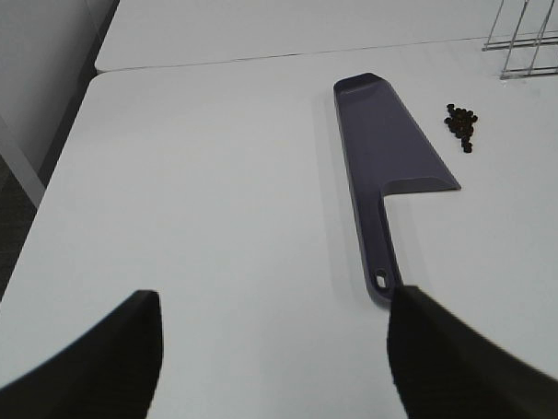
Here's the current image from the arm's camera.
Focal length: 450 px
What's the depth of the grey-purple dustpan in this frame? Use a full sentence.
Relative to the camera, the grey-purple dustpan sits at a depth of 49.7 centimetres.
quick check: the grey-purple dustpan left or right of the tool tip
Use a full sentence.
Relative to my fingers, the grey-purple dustpan is on my right.
